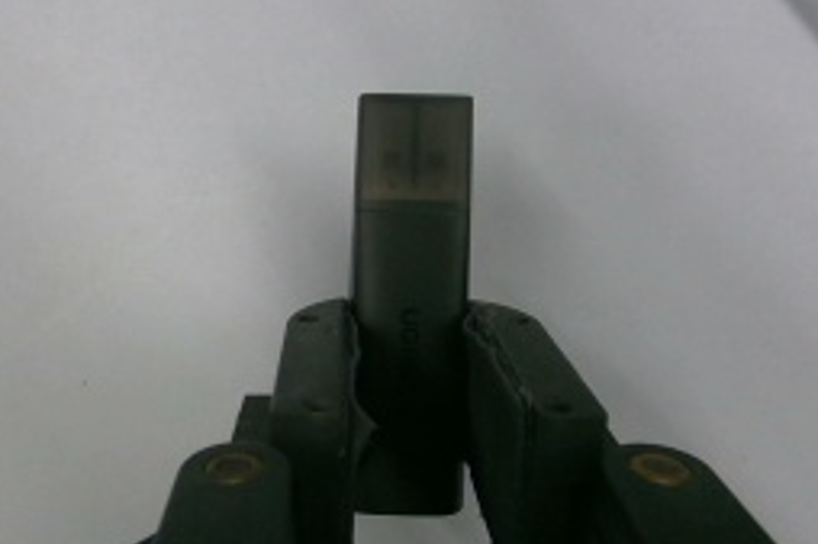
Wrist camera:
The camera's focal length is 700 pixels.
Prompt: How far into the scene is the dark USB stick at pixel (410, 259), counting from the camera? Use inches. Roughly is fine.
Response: 3

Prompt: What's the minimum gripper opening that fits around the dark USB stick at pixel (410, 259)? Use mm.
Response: 14

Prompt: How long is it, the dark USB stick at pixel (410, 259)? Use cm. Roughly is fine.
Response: 5

